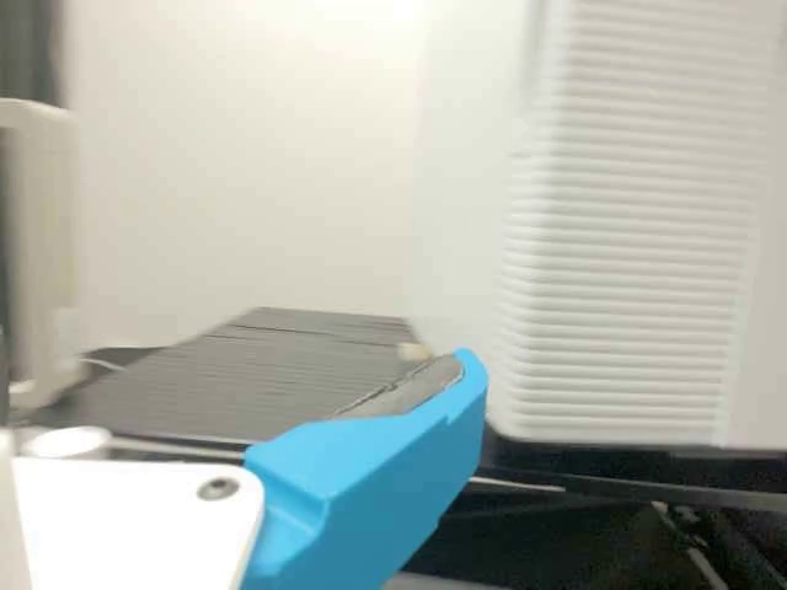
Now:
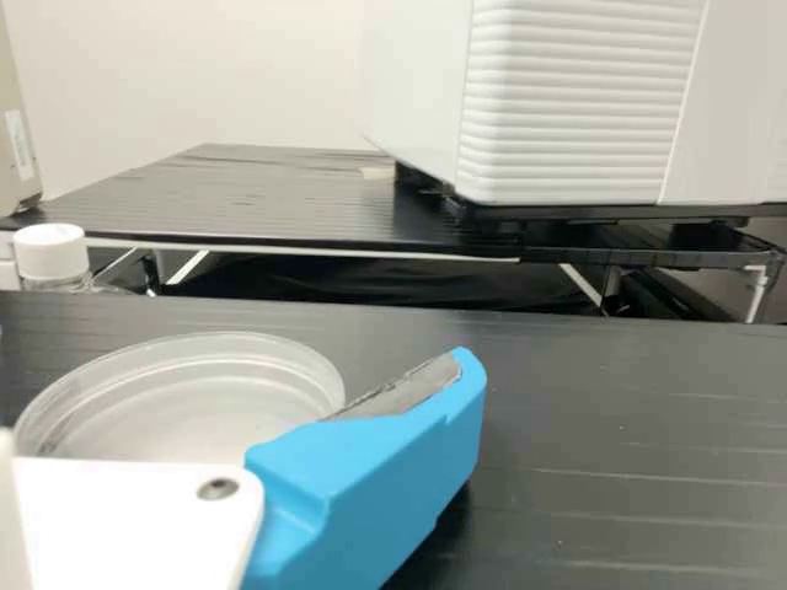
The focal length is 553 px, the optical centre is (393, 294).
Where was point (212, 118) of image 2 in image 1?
[267, 282]
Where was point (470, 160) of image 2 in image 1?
[500, 392]
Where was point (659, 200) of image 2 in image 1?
[713, 446]
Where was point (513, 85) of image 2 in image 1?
[543, 326]
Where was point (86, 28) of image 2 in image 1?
[165, 201]
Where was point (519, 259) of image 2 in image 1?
[559, 489]
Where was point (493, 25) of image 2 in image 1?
[521, 269]
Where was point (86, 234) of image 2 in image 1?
[112, 435]
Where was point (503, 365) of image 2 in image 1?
out of view
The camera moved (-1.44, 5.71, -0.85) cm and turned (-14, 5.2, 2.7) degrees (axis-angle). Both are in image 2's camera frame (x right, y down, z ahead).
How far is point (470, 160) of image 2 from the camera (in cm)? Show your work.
Match in image 1: (500, 392)
Lens distortion: small
With the camera's turn undone = (500, 392) rotated by (14, -5.2, -2.7) degrees = (449, 252)
Parallax in y = 252 - 160 = 92 px
Pixels from centre = 252 - 294 = -42 px
Depth = (focal length · move down - pixels from centre · move ahead) / parallax = (553 · 5.71 - (-42) · (-0.85)) / 92 = (3157.63 - 35.7) / 92 = 3121.93 / 92 = 33.9 cm
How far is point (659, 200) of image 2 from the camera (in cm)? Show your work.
Match in image 1: (713, 446)
Lens distortion: small
With the camera's turn undone = (713, 446) rotated by (14, -5.2, -2.7) degrees = (643, 291)
Parallax in y = 291 - 200 = 91 px
Pixels from centre = 291 - 294 = -3 px
Depth = (focal length · move down - pixels from centre · move ahead) / parallax = (553 · 5.71 - (-3) · (-0.85)) / 91 = (3157.63 - 2.55) / 91 = 3155.08 / 91 = 34.7 cm
